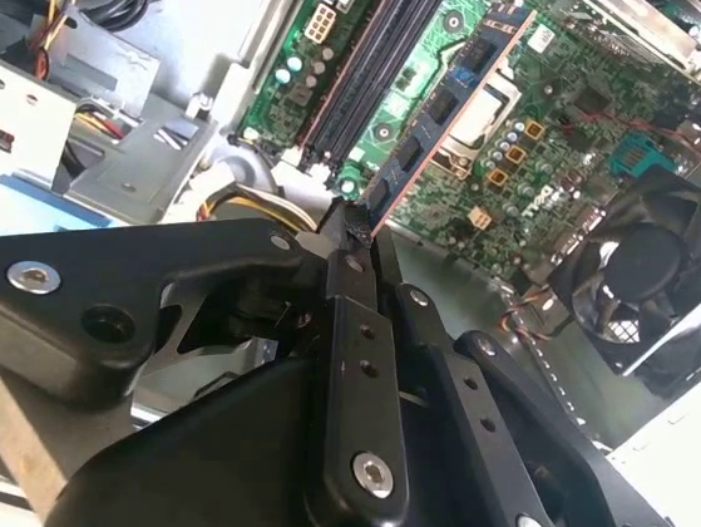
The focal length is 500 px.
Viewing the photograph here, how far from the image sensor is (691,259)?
24.4 centimetres

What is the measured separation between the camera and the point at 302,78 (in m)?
0.296

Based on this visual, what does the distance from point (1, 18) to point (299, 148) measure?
6.53 inches

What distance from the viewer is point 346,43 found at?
287mm

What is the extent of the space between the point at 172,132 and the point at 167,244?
20.5cm

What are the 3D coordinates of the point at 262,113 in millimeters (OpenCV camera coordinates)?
(-55, -94, 309)

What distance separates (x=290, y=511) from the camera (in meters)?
0.061

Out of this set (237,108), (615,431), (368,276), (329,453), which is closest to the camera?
(329,453)

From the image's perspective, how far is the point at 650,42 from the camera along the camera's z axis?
237 mm

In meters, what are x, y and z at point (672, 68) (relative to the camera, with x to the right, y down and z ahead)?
(0.158, -0.096, 0.244)

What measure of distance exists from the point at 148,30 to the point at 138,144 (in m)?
0.103

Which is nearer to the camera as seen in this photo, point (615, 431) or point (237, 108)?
point (615, 431)

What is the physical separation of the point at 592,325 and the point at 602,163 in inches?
4.95

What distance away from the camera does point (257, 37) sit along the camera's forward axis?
299mm

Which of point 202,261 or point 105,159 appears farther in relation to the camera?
point 105,159

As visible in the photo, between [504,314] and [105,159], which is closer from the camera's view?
[105,159]

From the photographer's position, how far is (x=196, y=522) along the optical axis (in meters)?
0.054

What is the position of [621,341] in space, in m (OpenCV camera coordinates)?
(0.139, 0.040, 0.257)

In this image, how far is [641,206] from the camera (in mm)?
285

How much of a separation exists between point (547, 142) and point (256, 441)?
317 millimetres

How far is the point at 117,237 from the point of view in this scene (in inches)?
3.36

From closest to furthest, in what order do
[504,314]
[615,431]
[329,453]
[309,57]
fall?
1. [329,453]
2. [615,431]
3. [309,57]
4. [504,314]

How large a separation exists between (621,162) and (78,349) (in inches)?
13.87
